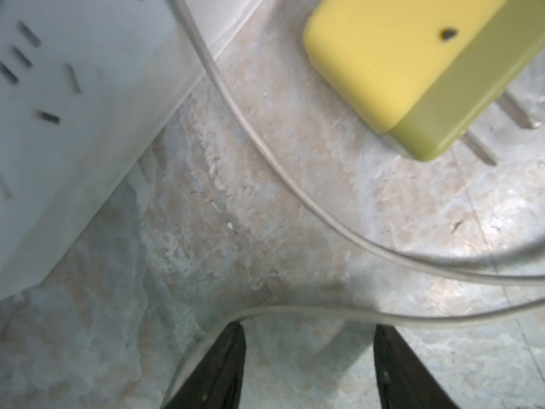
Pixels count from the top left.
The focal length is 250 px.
In which lateral direction, left or right, does the white power strip at pixel (x=83, y=70) sit relative to the gripper? Left
I'd like the distance from the camera to the white power strip at pixel (x=83, y=70). No need to be exact. 3 inches
How far left or right should I steer the arm to line up with the yellow cube-shaped plug adapter at pixel (x=421, y=40)? No need to be exact. 1 inch right
Seen from my wrist camera, is the white power strip at pixel (x=83, y=70) above or below my line, and how far? No need to be exact. 3 inches up
